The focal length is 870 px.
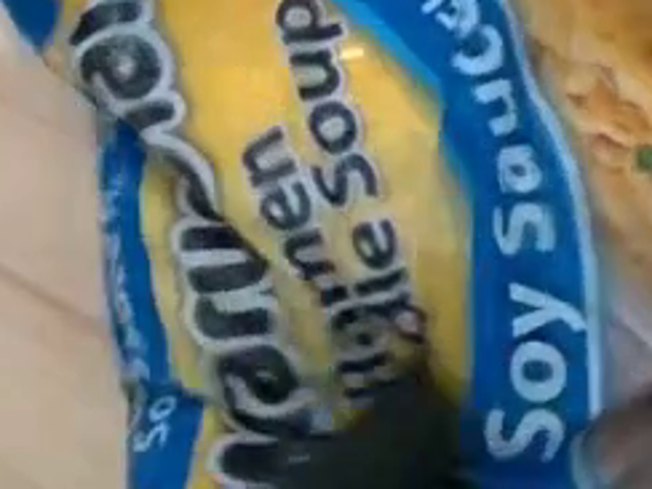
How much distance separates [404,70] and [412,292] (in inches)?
1.02

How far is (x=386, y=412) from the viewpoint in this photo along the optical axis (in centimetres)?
8.6

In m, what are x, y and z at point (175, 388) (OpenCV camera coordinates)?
(-0.017, 0.017, 0.106)

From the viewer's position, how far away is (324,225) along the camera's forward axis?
0.323ft

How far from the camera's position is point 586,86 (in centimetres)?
9.4

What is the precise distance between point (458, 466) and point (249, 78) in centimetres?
5.2

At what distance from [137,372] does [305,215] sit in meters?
0.029

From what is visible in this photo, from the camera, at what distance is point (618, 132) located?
0.092 meters

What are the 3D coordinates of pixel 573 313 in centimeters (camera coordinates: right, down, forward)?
(2.6, 0.7, 8.8)

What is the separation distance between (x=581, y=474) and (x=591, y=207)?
0.094 feet

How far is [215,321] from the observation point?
4.07 inches

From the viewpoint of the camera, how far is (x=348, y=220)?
98 millimetres

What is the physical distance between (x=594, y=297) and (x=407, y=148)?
0.089 ft

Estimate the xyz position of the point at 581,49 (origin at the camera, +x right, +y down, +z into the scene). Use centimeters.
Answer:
(3.0, -2.3, 9.5)

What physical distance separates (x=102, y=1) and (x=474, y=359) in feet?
0.217

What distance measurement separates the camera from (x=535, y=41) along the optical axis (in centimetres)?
9.6

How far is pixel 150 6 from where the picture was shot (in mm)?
113

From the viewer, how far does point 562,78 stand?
9.4 cm
